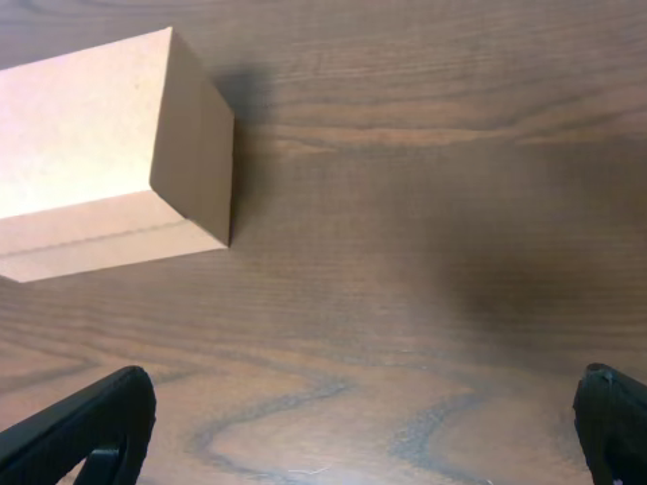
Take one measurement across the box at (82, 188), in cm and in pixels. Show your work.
Real size ≈ 15.9 cm
Endpoints: (60, 56), (96, 269)
Size in the image = √((96 - 60)² + (269 - 56)²) = 216 px
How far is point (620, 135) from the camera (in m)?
0.307
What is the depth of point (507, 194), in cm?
30.8
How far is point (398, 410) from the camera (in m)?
0.269
